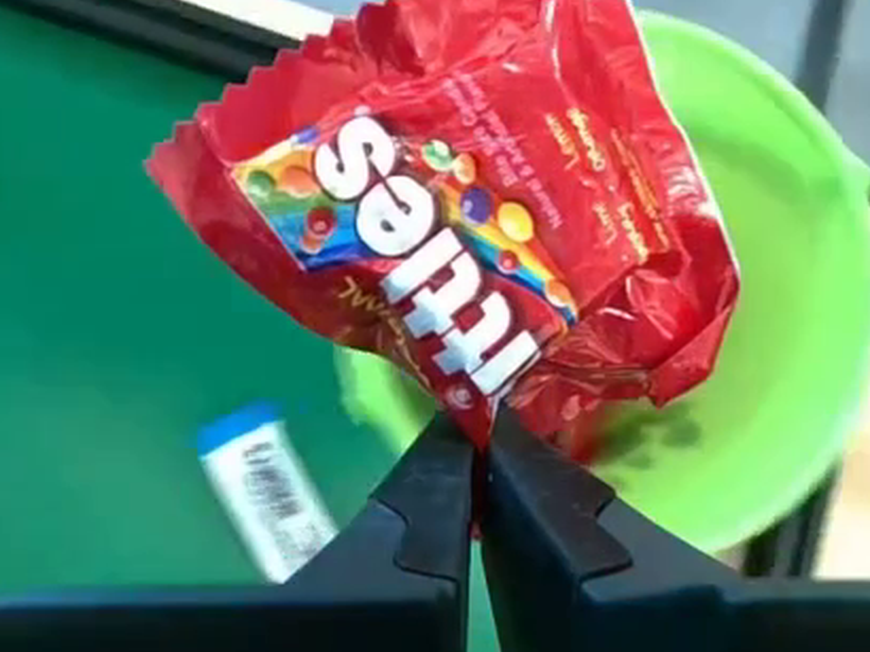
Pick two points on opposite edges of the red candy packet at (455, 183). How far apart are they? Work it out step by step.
Real size ≈ 7.1 cm
Opposite edges: (357, 18), (590, 411)
Apparent size = √((590 − 357)² + (411 − 18)²) = 457 px
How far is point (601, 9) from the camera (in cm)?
11.0
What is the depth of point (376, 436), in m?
0.283
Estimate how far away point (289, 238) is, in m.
0.091
